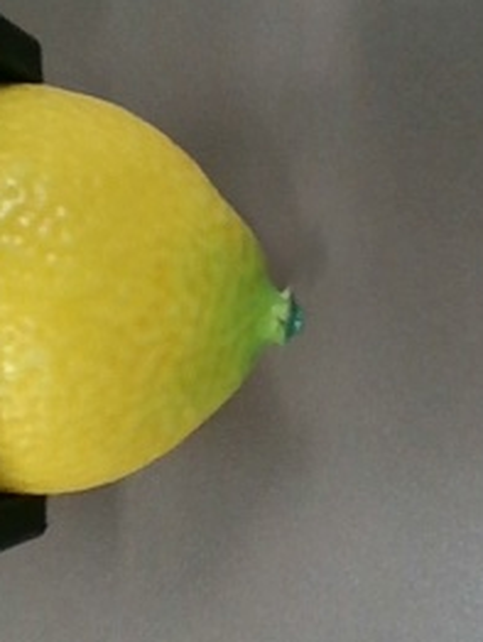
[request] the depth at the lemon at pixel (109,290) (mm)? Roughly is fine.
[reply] Close to 130 mm.
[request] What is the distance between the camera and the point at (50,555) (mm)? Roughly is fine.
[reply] Depth: 175 mm.
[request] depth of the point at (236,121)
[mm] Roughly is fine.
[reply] Looks like 167 mm.
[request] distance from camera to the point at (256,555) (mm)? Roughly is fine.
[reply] About 161 mm.
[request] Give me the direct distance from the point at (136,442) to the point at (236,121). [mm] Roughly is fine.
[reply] Just about 60 mm.
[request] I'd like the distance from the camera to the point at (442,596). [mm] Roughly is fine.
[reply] Somewhere near 151 mm.
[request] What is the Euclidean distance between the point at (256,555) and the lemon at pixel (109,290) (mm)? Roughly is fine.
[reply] Just about 57 mm.
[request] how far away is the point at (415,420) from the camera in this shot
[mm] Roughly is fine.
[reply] The camera is 154 mm from the point at (415,420).
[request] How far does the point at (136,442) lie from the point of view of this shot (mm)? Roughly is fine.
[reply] Maybe 142 mm.
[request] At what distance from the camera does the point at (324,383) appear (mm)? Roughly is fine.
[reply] 159 mm, roughly.
